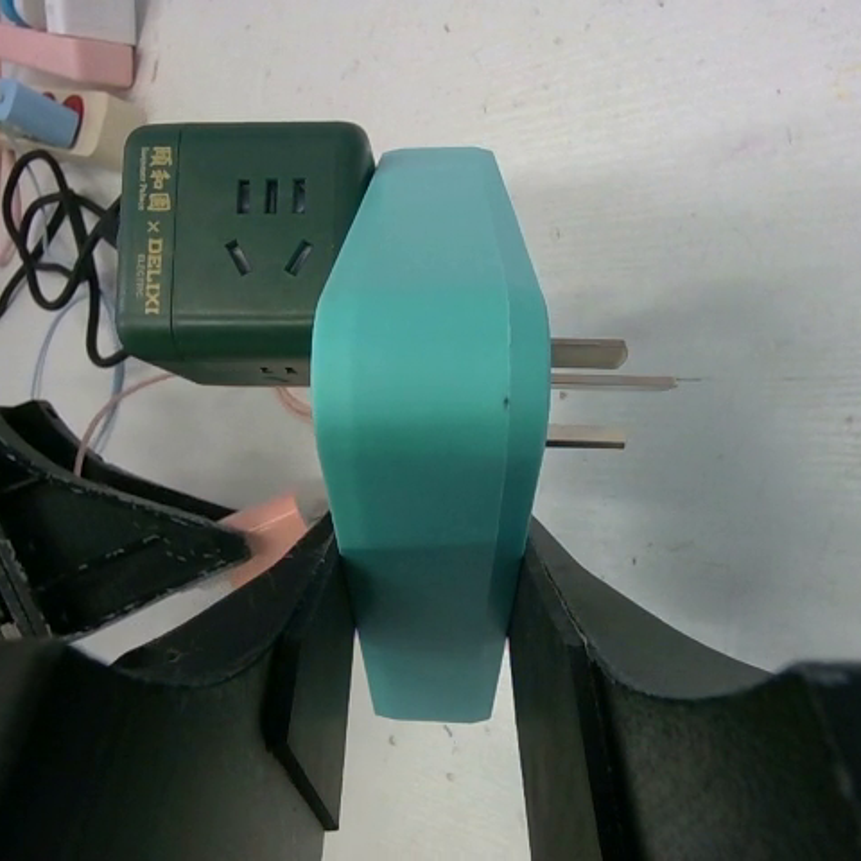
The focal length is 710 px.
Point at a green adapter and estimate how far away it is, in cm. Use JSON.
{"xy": [239, 210], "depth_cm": 15.6}
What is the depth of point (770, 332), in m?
0.230
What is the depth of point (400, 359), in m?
0.094
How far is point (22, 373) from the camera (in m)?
0.567
